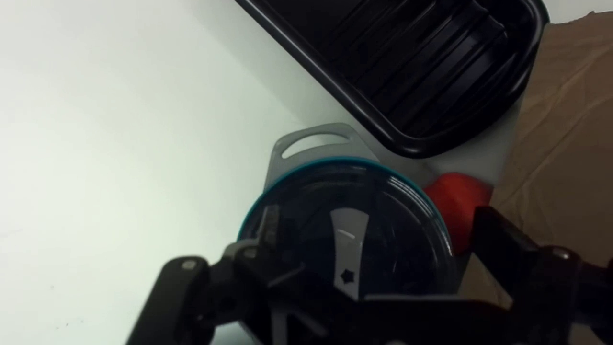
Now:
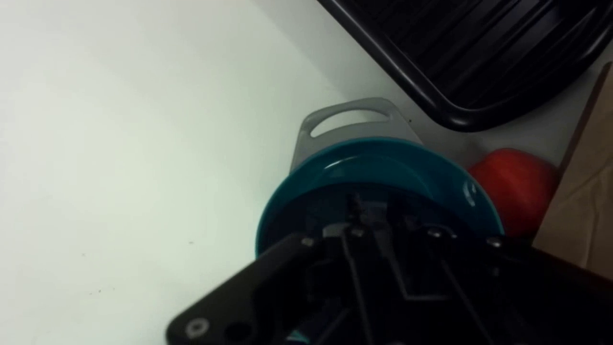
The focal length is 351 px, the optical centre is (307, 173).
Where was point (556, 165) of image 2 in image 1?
[495, 185]
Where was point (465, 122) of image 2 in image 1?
[416, 150]
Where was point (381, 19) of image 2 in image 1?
[340, 61]
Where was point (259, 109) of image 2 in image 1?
[231, 140]
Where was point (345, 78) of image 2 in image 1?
[309, 112]
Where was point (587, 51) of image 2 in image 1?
[511, 89]
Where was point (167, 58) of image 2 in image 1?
[144, 95]
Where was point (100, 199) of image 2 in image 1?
[72, 229]
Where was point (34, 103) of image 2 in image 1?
[10, 137]
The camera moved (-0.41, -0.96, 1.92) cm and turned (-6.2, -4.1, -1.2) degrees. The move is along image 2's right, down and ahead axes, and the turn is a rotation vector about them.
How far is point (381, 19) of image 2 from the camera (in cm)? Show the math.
In image 1: (340, 61)
Lens distortion: small
With the camera's turn undone = (340, 61) rotated by (6.2, 4.1, 1.2) degrees = (370, 17)
Disparity in x = 370 − 381 = -11 px
Pixels from centre = 370 − 307 = 63 px
Depth = (focal length × move right − pixels from centre × move ahead) / disparity = (351 × (-0.41) − 63 × 1.92) / (-11) = (-143.91 − 120.96) / (-11) = -264.87 / (-11) = 24.1 cm
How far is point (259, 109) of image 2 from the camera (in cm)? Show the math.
In image 1: (231, 140)
Lens distortion: small
With the camera's turn undone = (231, 140) rotated by (6.2, 4.1, 1.2) degrees = (257, 100)
Disparity in y = 100 − 109 = -9 px, too small to triangulate
Depth ≈ 24.8 cm
